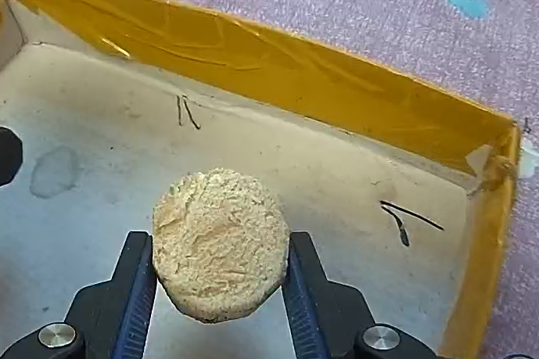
[request] Planning a pinch grasp: is the larger beige round chunk @ column 218, row 229 narrower than the 1.5 cm finger gap?
[reply] no
